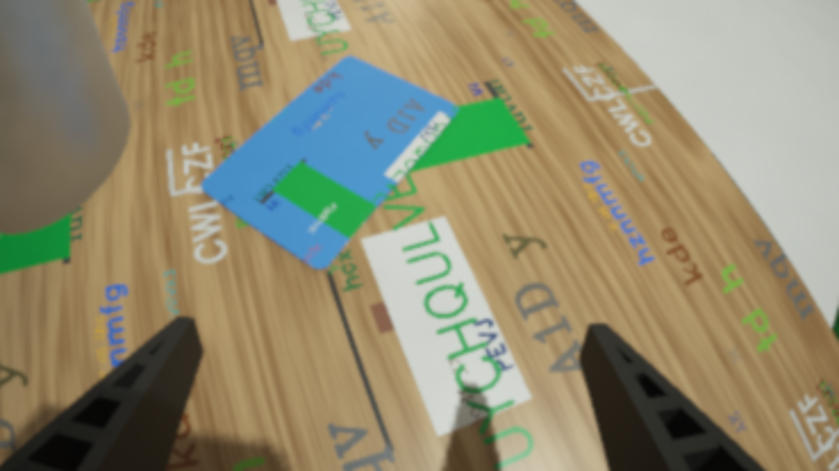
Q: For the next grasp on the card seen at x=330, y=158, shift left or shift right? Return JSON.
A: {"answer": "left"}
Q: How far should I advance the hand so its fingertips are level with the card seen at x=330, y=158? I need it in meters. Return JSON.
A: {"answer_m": 0.090}
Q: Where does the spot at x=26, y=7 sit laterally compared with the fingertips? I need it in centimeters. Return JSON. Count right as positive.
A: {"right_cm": -9.8}
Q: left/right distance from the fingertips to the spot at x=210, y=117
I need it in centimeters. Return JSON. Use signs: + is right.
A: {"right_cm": -7.1}
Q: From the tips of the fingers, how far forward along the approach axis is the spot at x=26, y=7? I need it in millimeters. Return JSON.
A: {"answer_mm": 44}
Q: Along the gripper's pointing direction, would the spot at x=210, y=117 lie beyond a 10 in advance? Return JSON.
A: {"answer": false}
